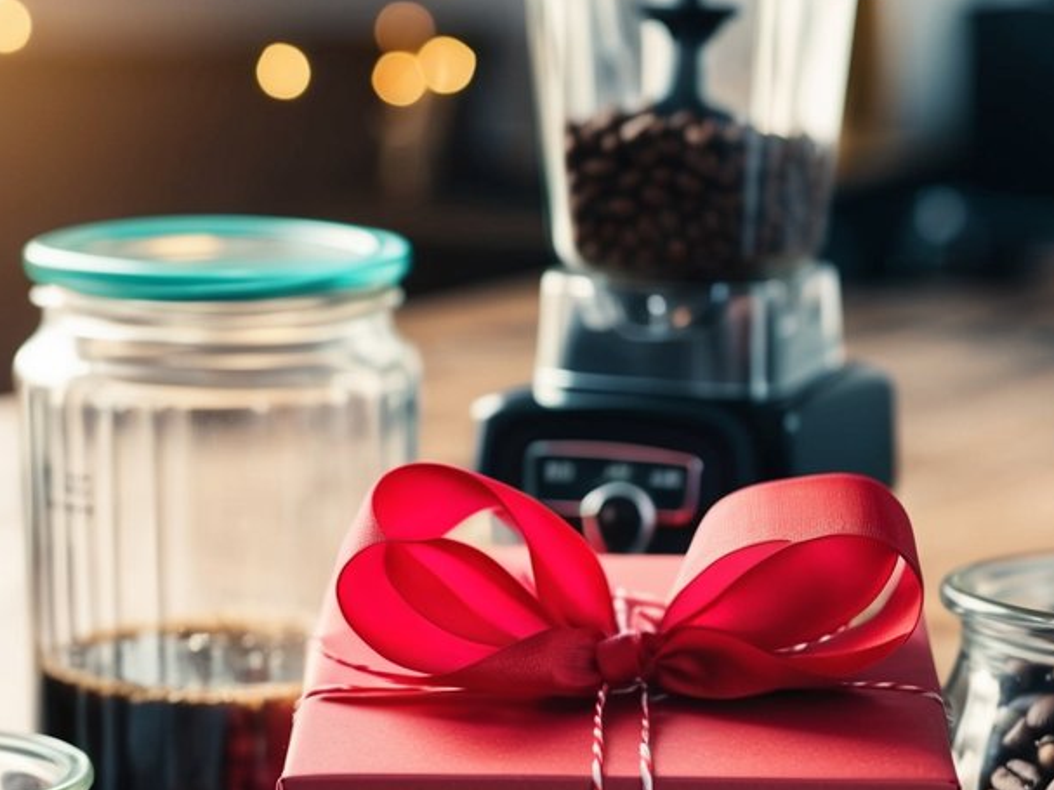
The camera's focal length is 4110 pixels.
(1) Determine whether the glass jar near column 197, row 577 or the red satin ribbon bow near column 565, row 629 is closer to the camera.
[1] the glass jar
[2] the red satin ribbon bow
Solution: [2]
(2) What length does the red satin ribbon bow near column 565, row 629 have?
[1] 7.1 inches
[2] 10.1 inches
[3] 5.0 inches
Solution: [3]
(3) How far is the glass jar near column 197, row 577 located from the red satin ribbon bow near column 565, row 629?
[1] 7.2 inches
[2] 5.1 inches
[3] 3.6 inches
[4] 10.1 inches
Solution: [1]
